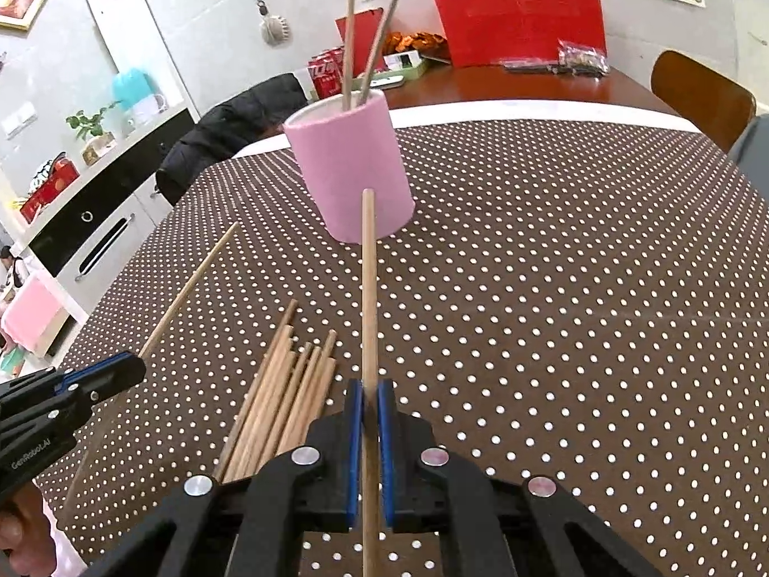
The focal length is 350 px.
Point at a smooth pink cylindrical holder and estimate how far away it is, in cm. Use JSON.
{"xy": [347, 153], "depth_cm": 23.8}
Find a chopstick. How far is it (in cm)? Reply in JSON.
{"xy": [372, 65], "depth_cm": 23.6}
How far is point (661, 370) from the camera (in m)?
0.14
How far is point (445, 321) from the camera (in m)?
0.21
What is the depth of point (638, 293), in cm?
17.2
